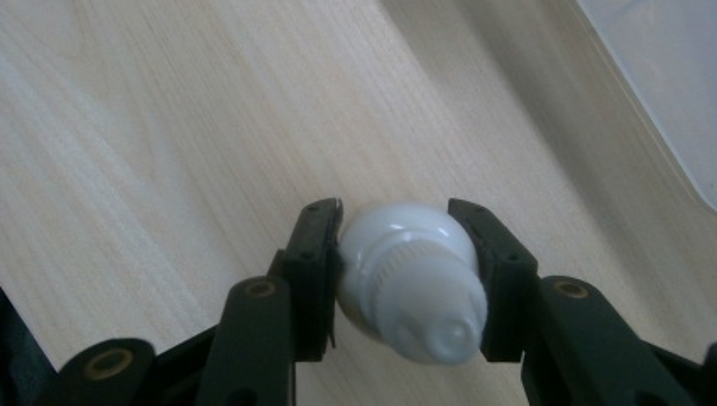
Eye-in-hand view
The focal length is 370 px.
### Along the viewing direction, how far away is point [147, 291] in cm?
~12.4 cm

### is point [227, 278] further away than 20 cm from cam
nope

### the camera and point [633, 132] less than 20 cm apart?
yep

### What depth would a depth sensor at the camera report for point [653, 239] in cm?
~12.9 cm

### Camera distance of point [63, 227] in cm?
~12.4 cm

